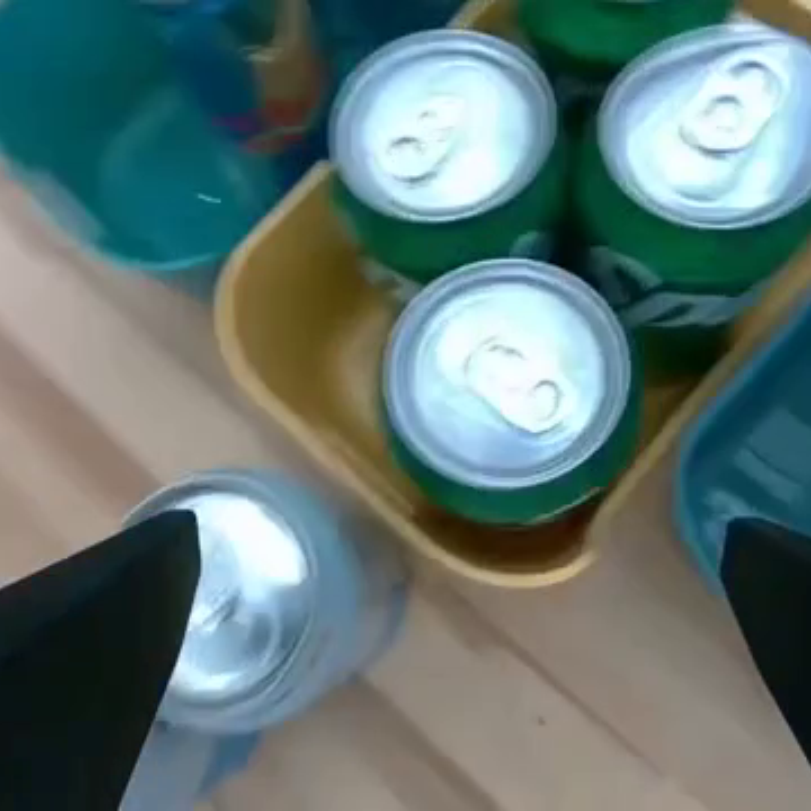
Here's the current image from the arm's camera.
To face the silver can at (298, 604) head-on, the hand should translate 3 centimeters left and 4 centimeters down.
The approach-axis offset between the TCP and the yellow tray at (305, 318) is 16 centimeters.
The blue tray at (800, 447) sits 21 centimeters from the gripper's fingertips.
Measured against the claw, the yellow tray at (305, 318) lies left.
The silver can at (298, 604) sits 16 centimeters from the camera.
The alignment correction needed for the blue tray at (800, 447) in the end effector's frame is 14 centimeters right and 5 centimeters down.
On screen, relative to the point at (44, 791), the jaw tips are higher.
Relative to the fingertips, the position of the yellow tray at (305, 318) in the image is higher.
